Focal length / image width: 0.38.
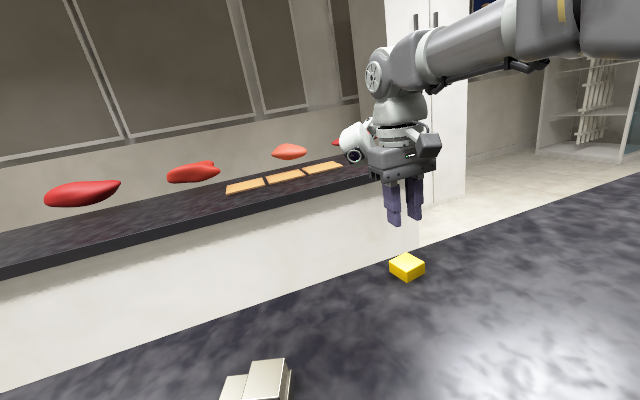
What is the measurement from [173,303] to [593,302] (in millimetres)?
1411

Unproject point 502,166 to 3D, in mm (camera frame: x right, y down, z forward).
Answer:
(2586, -475, 3653)

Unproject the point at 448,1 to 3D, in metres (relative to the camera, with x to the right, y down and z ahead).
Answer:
(1.108, -1.711, 2.223)

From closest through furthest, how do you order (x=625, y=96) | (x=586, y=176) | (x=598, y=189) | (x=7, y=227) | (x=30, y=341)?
1. (x=598, y=189)
2. (x=30, y=341)
3. (x=7, y=227)
4. (x=586, y=176)
5. (x=625, y=96)

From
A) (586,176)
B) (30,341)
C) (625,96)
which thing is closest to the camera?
(30,341)

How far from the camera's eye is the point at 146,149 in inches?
105.98

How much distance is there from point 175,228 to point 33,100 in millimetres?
2589

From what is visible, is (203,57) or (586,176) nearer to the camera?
(203,57)

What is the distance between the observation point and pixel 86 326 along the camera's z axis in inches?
44.17

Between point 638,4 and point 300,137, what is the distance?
3.101 metres

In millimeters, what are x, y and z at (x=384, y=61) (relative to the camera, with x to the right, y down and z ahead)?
(84, -180, 334)

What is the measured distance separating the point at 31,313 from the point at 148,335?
1.434ft

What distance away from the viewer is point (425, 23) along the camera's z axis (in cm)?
221.6

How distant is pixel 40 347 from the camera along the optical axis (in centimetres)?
109.0

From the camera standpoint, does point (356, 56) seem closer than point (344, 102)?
Yes

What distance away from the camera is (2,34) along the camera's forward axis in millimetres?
2164

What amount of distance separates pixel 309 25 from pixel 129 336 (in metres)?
3.194

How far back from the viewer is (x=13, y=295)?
3.309 feet

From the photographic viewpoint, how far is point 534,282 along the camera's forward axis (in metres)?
0.441

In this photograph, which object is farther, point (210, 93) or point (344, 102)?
point (344, 102)

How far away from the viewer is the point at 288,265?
1.336 meters

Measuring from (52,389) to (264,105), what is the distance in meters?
2.882

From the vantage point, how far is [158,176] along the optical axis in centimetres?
279.5
